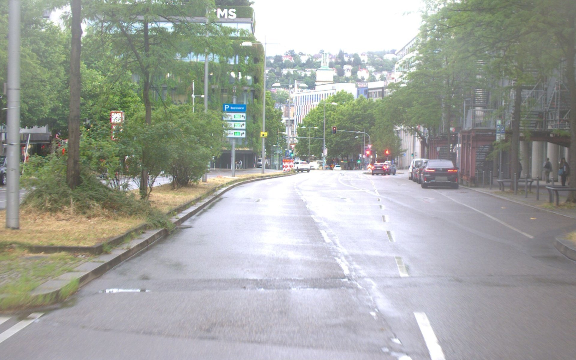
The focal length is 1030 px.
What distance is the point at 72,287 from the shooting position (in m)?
11.5

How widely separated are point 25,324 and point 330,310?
3165 mm

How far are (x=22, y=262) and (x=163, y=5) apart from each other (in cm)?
1633

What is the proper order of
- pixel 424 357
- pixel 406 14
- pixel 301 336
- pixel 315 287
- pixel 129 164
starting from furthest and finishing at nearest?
pixel 406 14, pixel 129 164, pixel 315 287, pixel 301 336, pixel 424 357

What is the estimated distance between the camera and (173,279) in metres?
13.8

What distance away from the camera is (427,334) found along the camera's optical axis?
929 centimetres

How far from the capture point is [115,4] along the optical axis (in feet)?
111

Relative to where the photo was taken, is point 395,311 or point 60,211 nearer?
point 395,311

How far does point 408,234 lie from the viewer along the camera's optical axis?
73.0 ft

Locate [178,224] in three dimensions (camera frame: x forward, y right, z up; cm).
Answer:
(2272, -237, -106)

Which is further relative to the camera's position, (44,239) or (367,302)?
(44,239)

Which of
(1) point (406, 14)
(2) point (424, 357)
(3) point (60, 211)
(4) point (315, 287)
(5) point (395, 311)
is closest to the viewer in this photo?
(2) point (424, 357)

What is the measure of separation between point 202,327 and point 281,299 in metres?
2.09

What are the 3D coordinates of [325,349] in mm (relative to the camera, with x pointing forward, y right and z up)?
(8678, 331, -1452)

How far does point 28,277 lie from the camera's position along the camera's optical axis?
12.6 m

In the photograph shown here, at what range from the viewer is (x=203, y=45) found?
33.5 m

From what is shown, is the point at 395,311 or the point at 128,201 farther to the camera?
the point at 128,201

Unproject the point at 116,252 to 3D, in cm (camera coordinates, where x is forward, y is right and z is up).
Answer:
(1564, -258, -114)

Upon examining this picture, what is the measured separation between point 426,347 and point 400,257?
8.22 meters

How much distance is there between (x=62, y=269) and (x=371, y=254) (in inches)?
237

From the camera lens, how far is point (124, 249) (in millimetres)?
16697

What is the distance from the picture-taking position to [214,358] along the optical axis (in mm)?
8242

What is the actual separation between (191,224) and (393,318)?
1549 centimetres
